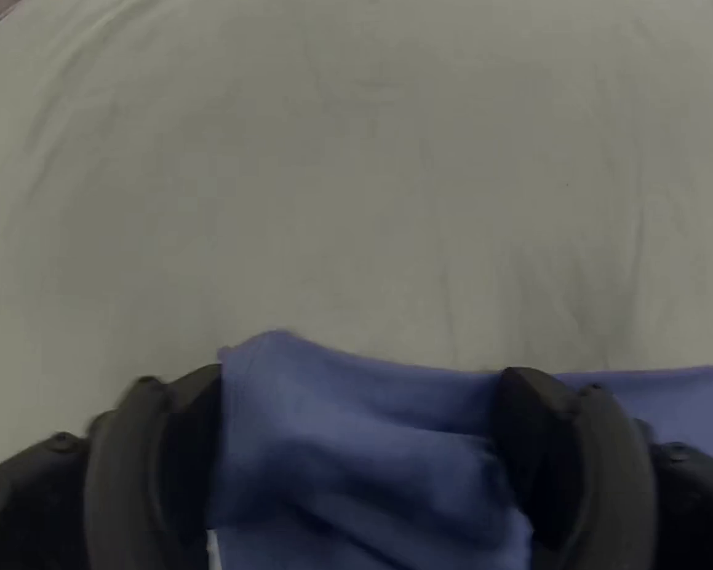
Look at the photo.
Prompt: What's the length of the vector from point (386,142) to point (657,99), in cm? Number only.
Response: 17

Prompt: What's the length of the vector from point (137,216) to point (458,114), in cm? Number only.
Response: 14

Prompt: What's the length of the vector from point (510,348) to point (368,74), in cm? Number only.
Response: 12

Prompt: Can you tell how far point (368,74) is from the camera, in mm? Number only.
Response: 133

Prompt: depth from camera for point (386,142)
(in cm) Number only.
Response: 12

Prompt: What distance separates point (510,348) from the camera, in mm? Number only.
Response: 104

